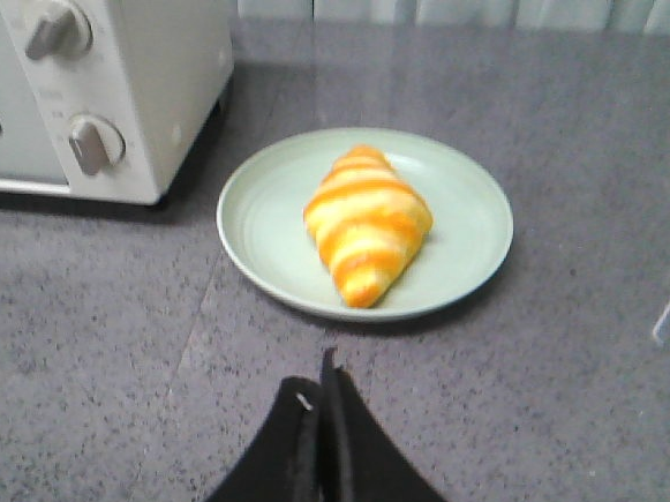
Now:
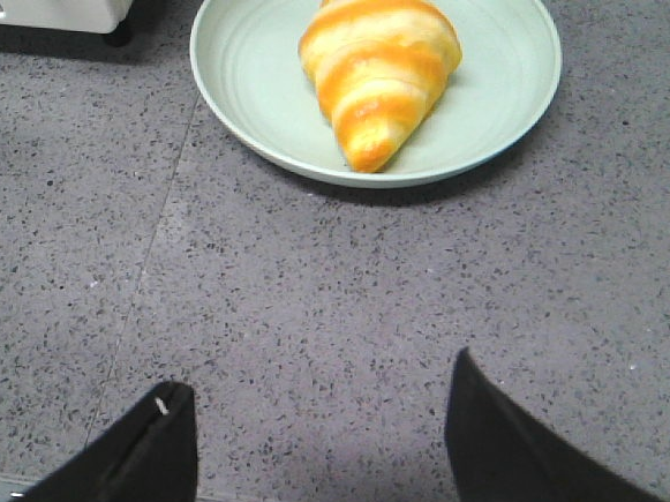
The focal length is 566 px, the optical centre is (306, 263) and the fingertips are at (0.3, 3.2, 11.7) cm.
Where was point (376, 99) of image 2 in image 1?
[365, 253]
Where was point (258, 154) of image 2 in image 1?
[269, 294]
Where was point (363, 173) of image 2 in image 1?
[357, 309]
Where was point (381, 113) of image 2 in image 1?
[369, 263]
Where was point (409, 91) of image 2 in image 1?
[392, 248]
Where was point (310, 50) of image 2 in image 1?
[312, 217]
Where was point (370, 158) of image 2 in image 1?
[362, 298]
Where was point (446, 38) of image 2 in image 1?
[419, 209]
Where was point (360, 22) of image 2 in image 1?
[351, 198]
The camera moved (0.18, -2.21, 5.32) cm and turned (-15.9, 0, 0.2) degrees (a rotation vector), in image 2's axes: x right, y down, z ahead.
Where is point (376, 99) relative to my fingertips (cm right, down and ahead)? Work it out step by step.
In image 1: (365, 253)
Lens distortion: small
Corrected for the turn = (365, 253) rotated by (15.9, 0, -0.2) degrees = (367, 91)
Shift in x = 367 - 376 = -9 px, too small to triangulate
Depth by eye ≈ 27.2 cm
Right of the camera = (x - centre x) × depth / focal length = (376 - 306) × 27.2 / 566 = 3.4 cm
Down from the camera = (y - centre y) × depth / focal length = (99 - 263) × 27.2 / 566 = -7.9 cm
From the fingertips = (right, down, depth) - fingertips = (3.4, -7.9, 27.2) - (0.3, 3.2, 11.7) = (3.1, -11.1, 15.5) cm
Is that point where the fingertips would close? no
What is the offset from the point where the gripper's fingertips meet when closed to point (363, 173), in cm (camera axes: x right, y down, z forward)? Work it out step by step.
In image 1: (357, 309)
Lens distortion: small
Corrected for the turn = (357, 309) rotated by (15.9, 0, -0.2) degrees = (358, 150)
Shift in y = 150 - 173 = -23 px
Pixels from centre = 150 - 263 = -113 px
Depth = (focal length × move down - pixels from centre × move ahead) / shift = (566 × (-2.21) - (-113) × 5.32) / (-23) = (-1250.86 - (-601.16)) / (-23) = -649.7 / (-23) = 28.2 cm
Right of the camera = (x - centre x) × depth / focal length = (363 - 306) × 28.2 / 566 = 2.8 cm
Down from the camera = (y - centre y) × depth / focal length = (173 - 263) × 28.2 / 566 = -4.5 cm
From the fingertips = (right, down, depth) - fingertips = (2.8, -4.5, 28.2) - (0.3, 3.2, 11.7) = (2.5, -7.7, 16.5) cm
Is that point where the fingertips would close? no
